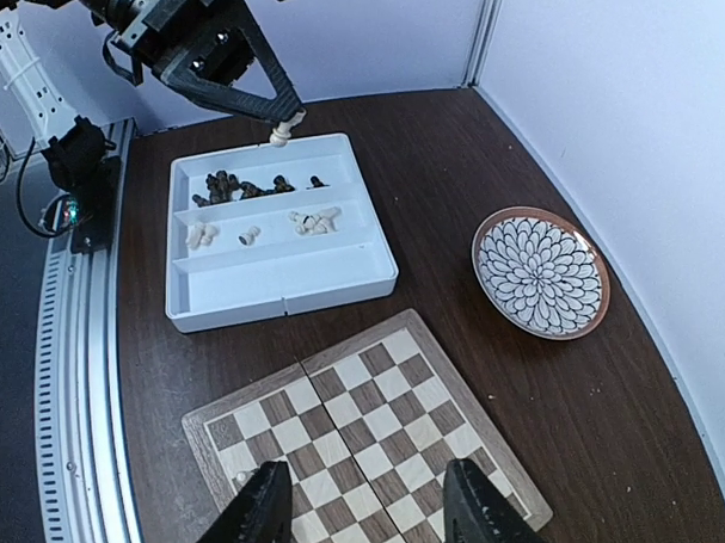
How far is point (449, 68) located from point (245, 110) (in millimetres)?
746

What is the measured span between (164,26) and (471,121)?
650 mm

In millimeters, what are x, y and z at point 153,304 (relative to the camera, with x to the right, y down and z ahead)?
(-262, 43, 463)

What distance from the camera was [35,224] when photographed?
50.9 centimetres

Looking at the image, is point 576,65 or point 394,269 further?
point 576,65

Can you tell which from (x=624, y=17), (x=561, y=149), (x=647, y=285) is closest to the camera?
(x=624, y=17)

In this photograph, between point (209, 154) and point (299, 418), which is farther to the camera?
point (209, 154)

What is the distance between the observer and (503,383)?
444mm

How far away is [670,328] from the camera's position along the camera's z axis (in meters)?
0.481

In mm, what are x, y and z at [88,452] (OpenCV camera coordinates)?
(-306, 205, 352)

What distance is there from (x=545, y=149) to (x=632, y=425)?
1.636 ft

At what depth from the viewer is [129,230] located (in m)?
0.520

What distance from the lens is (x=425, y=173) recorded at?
0.622 meters

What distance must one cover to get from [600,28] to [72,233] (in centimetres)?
85.7

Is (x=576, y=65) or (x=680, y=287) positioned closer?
(x=680, y=287)

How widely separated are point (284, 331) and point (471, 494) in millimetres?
401

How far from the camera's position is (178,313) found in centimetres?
43.9

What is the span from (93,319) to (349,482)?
14.62 inches

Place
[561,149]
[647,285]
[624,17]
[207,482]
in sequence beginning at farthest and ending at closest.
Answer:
1. [561,149]
2. [647,285]
3. [624,17]
4. [207,482]

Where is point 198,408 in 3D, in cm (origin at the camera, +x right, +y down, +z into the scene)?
(-16.8, 14.2, 37.8)

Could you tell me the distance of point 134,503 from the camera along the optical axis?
0.333 m

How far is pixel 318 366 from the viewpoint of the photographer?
1.363 ft

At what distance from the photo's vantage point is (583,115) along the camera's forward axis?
565mm
